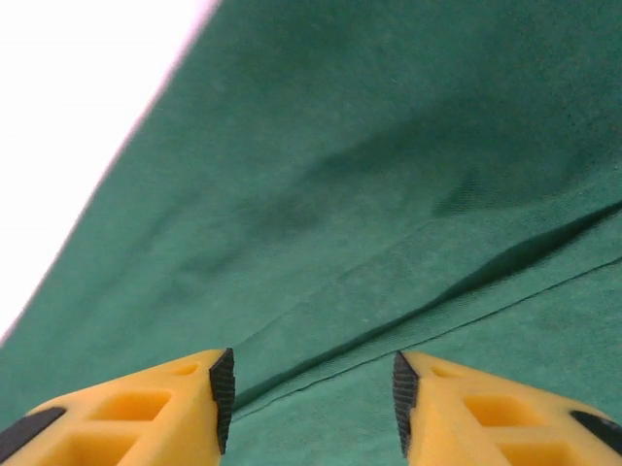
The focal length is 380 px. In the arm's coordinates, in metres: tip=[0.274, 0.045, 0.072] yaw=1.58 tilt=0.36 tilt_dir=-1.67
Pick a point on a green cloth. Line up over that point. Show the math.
Green cloth: at (357, 182)
Spot straight below the gripper: (367, 264)
Offset right in the picture ~ -0.006 m
Offset up in the picture ~ 0.032 m
Picture right, in the arm's axes = (cos(yaw), sin(yaw)) = (cos(1.58), sin(1.58)) = (-0.009, 1.000)
Picture up, in the arm's axes = (-sin(yaw), cos(yaw)) = (-1.000, -0.009)
Move = offset right * picture right + offset up * picture up = -0.006 * (-0.009, 1.000) + 0.032 * (-1.000, -0.009) = (-0.032, -0.006) m
Target = tip + move = (0.274, 0.045) + (-0.032, -0.006) = (0.242, 0.039) m
Distance to move = sqrt((-0.032)**2 + (-0.006)**2) = 0.033 m
Lined up already (within 0.02 m)? 0.033 >= 0.02, so no
